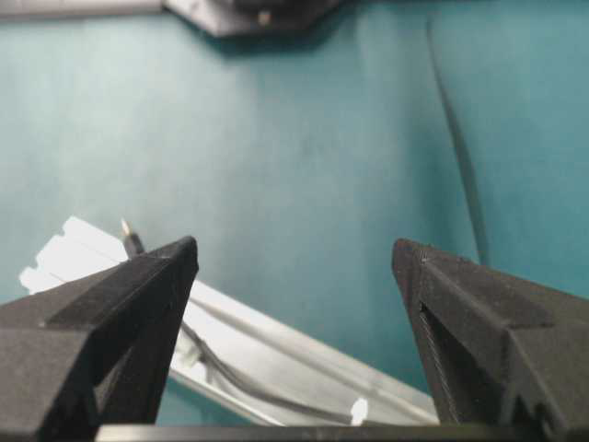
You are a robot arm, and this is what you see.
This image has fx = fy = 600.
Operator: Could you estimate how far the spot at pixel [177, 147] is from the camera?
Options: 1122 mm | 256 mm | 536 mm | 2353 mm
Robot: 536 mm
Operator: Could you estimate how far the spot at pixel [30, 337] is from the camera?
Options: 17 mm | 38 mm | 181 mm | 83 mm
Robot: 83 mm
Operator: Could you estimate how far the spot at pixel [113, 132] is from the camera?
Options: 379 mm | 550 mm
Robot: 550 mm
Operator: Could you estimate how far the spot at pixel [71, 201] is from the camera?
Options: 506 mm | 265 mm | 139 mm | 967 mm
Robot: 506 mm
Operator: Could you estimate how far the spot at pixel [236, 145] is from the camera?
Options: 535 mm | 976 mm
Robot: 535 mm
Operator: Could you estimate how far the spot at pixel [208, 200] is from the camera?
Options: 502 mm | 290 mm
Robot: 502 mm
Operator: Distance of the spot at pixel [367, 171] from the lens?
Options: 513 mm | 259 mm
Robot: 513 mm
